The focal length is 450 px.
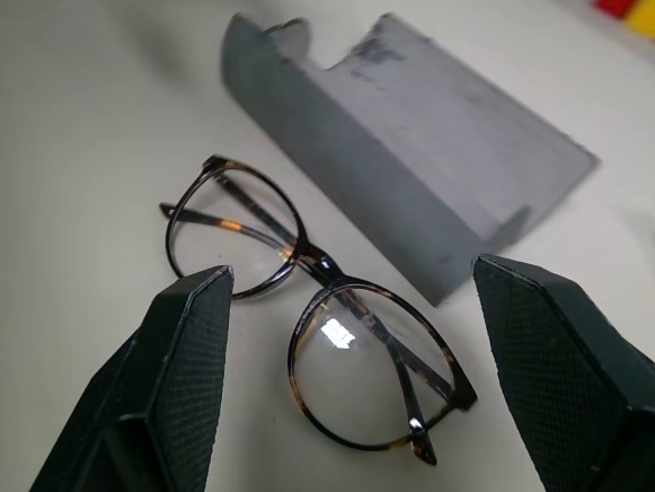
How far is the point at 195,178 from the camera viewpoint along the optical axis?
0.607ft

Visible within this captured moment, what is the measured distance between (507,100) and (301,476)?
20.3cm

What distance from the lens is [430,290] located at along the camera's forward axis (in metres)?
0.173

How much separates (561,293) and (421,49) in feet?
0.700

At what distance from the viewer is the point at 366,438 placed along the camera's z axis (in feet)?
0.464

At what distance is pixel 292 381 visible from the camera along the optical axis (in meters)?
0.143

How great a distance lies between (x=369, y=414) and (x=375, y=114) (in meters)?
0.171

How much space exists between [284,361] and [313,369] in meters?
0.010

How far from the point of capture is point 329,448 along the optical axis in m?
0.137

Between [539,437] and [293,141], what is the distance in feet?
0.501

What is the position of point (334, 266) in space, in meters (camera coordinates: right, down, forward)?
(0.003, 0.008, 0.179)

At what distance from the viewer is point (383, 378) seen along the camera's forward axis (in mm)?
156

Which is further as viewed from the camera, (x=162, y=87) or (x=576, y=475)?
(x=162, y=87)

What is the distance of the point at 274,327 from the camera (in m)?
0.158

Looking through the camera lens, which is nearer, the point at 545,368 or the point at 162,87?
the point at 545,368

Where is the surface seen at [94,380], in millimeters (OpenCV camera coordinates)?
(-34, 20, 63)

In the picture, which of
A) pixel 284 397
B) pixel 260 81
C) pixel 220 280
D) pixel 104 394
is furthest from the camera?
pixel 260 81

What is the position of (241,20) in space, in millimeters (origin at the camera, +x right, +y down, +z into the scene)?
(-37, -98, 194)

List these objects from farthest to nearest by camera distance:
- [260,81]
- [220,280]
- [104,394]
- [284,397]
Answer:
[260,81], [284,397], [220,280], [104,394]

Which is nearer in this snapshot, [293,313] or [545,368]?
[545,368]

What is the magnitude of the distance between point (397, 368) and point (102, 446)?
11.9 cm

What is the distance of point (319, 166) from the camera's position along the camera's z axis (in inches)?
7.56

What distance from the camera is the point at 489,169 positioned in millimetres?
244
